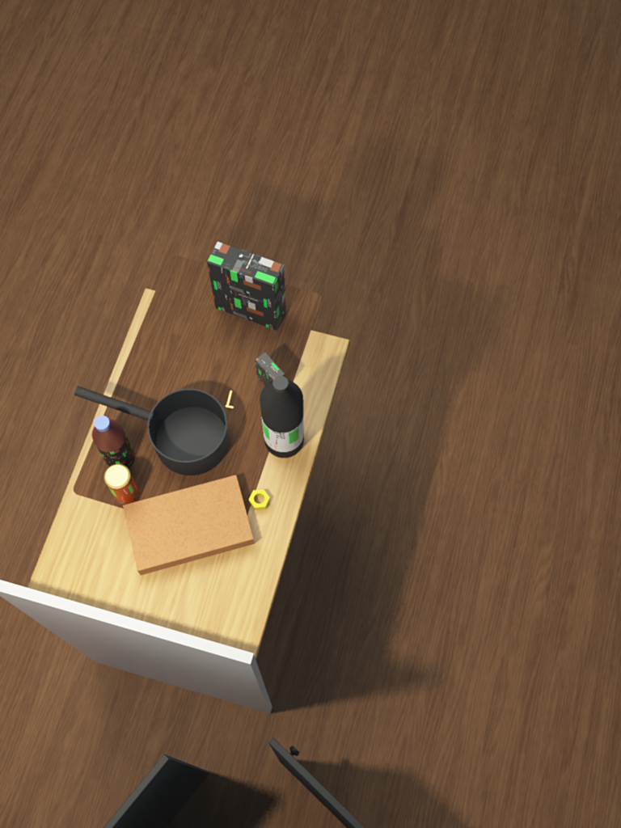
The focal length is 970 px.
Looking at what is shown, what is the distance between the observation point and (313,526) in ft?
9.689

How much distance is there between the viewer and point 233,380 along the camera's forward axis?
2.222 metres

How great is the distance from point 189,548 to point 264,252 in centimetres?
153.5

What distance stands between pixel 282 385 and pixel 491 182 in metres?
1.861

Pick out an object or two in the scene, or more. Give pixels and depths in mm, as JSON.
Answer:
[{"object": "pot", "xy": [179, 428], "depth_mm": 2173}, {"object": "nut", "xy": [257, 494], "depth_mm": 2105}]

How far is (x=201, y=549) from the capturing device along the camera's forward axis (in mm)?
2030

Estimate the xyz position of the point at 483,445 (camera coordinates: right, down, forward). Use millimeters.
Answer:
(545, 100, 3053)

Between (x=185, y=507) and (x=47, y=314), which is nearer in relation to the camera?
(x=185, y=507)

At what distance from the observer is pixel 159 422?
7.088 feet

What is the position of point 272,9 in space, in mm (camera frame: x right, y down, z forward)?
(-147, -1553, 3726)

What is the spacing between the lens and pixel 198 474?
213.2 centimetres

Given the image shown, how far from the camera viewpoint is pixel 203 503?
2068mm

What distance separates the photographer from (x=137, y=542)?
203.6 cm

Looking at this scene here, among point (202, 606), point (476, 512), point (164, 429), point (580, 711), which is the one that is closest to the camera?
point (202, 606)

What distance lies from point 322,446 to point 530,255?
99.5 centimetres

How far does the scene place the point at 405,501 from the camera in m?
2.984

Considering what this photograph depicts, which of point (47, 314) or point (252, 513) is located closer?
point (252, 513)

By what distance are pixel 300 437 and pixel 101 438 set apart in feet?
1.371
